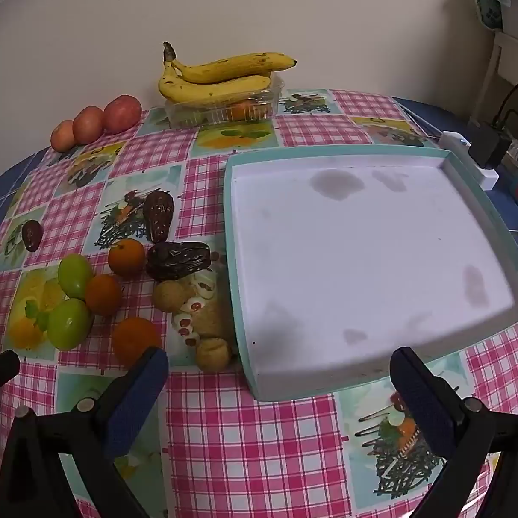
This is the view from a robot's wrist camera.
For a 1.2 cm opening, is the dark wrinkled fruit located at (x=170, y=260) narrow enough? Write 1 for yes and 0 for no. 0
